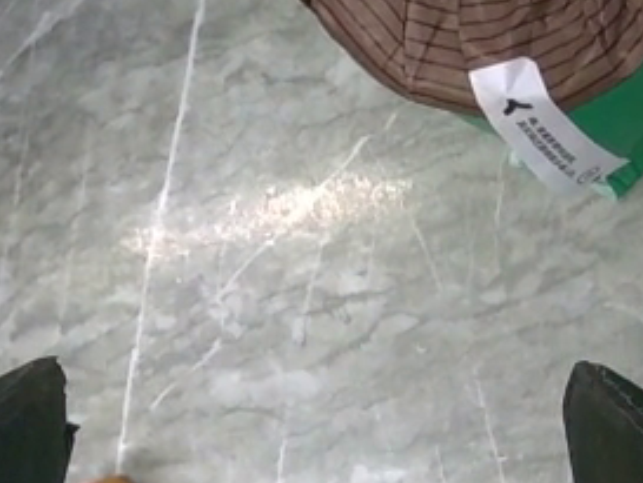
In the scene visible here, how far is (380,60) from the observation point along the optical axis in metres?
0.264

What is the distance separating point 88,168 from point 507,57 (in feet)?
0.758

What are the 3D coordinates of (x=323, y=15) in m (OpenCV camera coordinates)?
(0.001, -0.066, 0.272)

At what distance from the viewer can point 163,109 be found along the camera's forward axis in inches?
15.93

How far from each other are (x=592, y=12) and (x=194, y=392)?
240 millimetres

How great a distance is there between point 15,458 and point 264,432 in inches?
10.60

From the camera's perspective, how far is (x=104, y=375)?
414mm

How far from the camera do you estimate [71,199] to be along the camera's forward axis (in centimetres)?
42.0

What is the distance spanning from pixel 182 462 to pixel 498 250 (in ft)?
0.540

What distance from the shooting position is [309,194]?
383 mm

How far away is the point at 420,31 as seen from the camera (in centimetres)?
25.6

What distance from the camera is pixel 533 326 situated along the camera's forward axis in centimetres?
35.3

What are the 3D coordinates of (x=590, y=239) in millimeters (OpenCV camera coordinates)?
(101, -1, 346)

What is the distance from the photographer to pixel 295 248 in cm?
38.5

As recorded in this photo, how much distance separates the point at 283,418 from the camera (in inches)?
15.21

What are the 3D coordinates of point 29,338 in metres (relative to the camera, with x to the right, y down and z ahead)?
(-0.134, 0.044, 0.427)

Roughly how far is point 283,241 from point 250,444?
0.285 ft

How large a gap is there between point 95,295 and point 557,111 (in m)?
0.243
